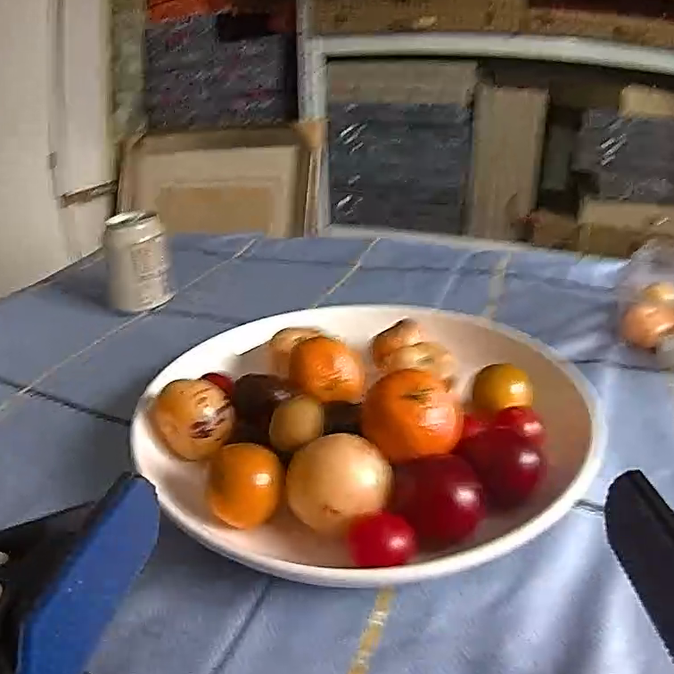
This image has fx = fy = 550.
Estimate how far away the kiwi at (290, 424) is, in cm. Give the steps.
Physical span: about 3.0 cm
Endpoints: (269, 437), (322, 406)
Span in the image = sqrt((322 - 269)^2 + (437 - 406)^2) = 61 px
Depth = focal length * physical span / span in the image = 550 * 3.0 / 61 = 27.0 cm
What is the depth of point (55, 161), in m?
1.322
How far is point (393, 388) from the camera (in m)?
0.243
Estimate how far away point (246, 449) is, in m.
0.236
